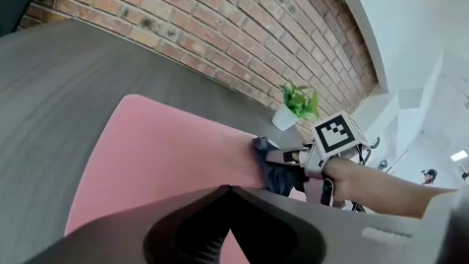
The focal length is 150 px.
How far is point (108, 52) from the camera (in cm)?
32.2
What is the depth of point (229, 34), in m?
0.538
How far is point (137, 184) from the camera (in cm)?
15.1
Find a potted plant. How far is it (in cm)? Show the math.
Pixel: (300, 104)
Edge pixels: (282, 104), (318, 114)
Apparent span = √((318 − 282)² + (114 − 104)²) = 37 px
True span ≈ 15.4 cm
Depth = focal length × true span / apparent span = 150 × 15.4 / 37 = 62.4 cm
